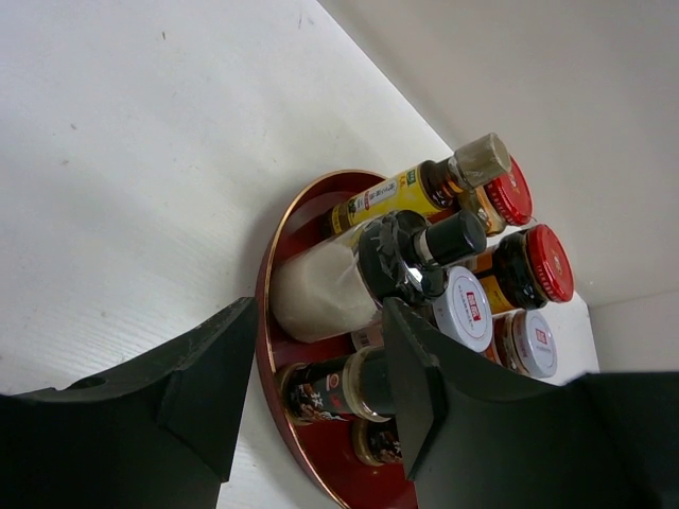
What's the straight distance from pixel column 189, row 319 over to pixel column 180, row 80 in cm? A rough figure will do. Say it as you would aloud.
Eighteen centimetres.
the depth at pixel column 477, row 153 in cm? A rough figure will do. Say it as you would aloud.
Twenty-six centimetres.
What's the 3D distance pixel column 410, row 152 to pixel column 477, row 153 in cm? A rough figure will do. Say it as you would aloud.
Twenty-seven centimetres.
